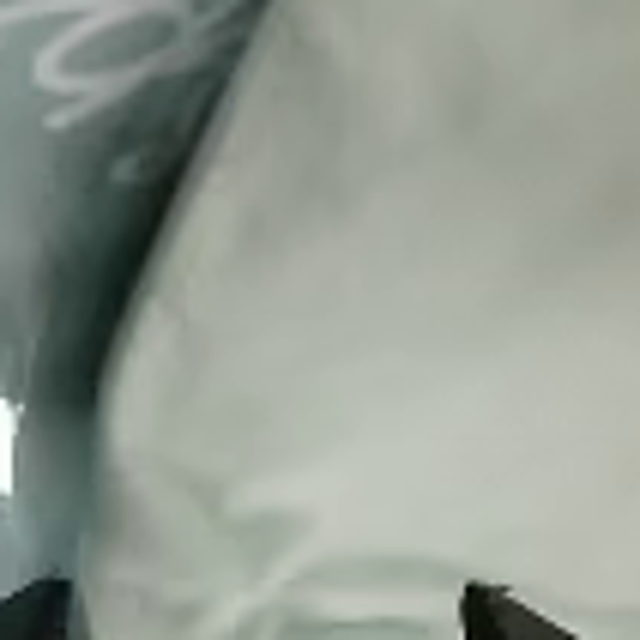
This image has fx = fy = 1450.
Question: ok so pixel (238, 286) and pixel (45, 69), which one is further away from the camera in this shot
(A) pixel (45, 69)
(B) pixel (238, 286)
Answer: B

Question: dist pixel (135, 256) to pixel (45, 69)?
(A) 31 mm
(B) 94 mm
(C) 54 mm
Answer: A

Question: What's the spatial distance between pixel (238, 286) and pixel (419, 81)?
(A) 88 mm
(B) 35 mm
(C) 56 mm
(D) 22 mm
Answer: B

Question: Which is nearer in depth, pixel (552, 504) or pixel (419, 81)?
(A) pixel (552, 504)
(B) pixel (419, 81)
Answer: B

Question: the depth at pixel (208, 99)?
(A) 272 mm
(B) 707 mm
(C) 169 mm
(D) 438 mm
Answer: C

